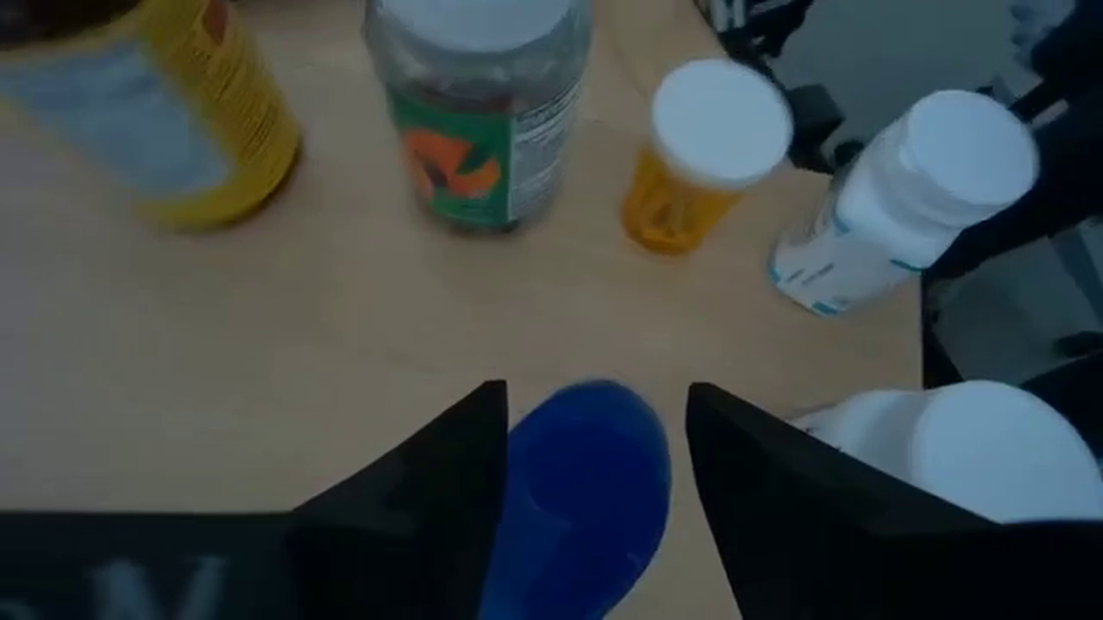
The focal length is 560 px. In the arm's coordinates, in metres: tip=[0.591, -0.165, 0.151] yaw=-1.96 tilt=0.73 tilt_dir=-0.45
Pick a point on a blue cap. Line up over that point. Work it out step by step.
Blue cap: at (593, 429)
Where the gripper would land: (599, 424)
Gap right in the image ≈ -0.001 m
Gap up in the image ≈ -0.001 m
Image right, in the arm's axes = (cos(yaw), sin(yaw)) = (cos(-1.96), sin(-1.96)) = (-0.379, -0.925)
Image up, in the arm's axes = (-sin(yaw), cos(yaw)) = (0.925, -0.379)
Move = gap right × image right + gap up × image up = -0.001 × (-0.379, -0.925) + (-0.001) × (0.925, -0.379) = (-0.001, 0.001) m
Target = tip + move = (0.591, -0.165) + (-0.001, 0.001) = (0.590, -0.164) m
Distance to move = √((-0.001)² + 0.001²) = 0.001 m
Already lined up (within 0.02 m)? 0.001 < 0.02, so yes
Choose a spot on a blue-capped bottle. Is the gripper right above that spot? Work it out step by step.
Blue-capped bottle: at (586, 491)
Where the gripper would land: (599, 424)
Gap right in the image ≈ -0.003 m
Gap up in the image ≈ -0.014 m
Image right, in the arm's axes = (cos(yaw), sin(yaw)) = (cos(-1.96), sin(-1.96)) = (-0.379, -0.925)
Image up, in the arm's axes = (-sin(yaw), cos(yaw)) = (0.925, -0.379)
Move = gap right × image right + gap up × image up = -0.003 × (-0.379, -0.925) + (-0.014) × (0.925, -0.379) = (-0.012, 0.008) m
Target = tip + move = (0.591, -0.165) + (-0.012, 0.008) = (0.579, -0.157) m
Distance to move = √((-0.012)² + 0.008²) = 0.014 m
Lined up (within 0.02 m)? 0.014 < 0.02, so yes
